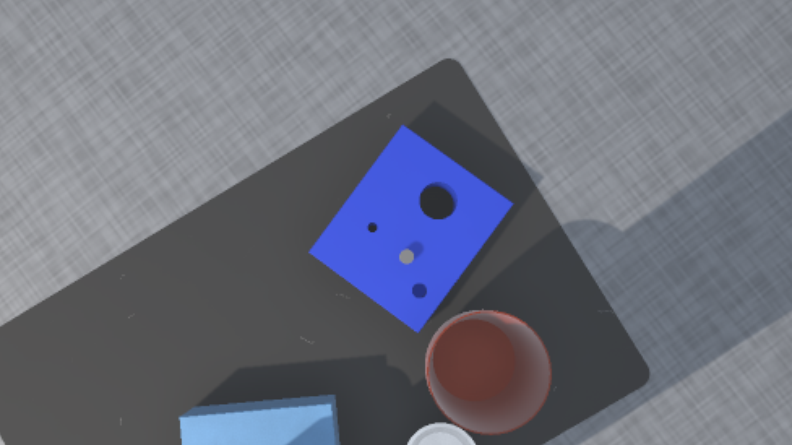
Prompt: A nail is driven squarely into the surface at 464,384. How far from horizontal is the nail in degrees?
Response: 90°

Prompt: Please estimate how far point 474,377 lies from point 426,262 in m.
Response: 0.09 meters

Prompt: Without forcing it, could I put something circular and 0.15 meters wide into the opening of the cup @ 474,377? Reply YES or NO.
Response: NO

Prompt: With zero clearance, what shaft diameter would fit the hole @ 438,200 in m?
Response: 0.03 meters

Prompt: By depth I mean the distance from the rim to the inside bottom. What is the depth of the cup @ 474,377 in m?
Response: 0.07 meters

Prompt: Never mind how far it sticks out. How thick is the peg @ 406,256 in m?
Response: 0.01 meters

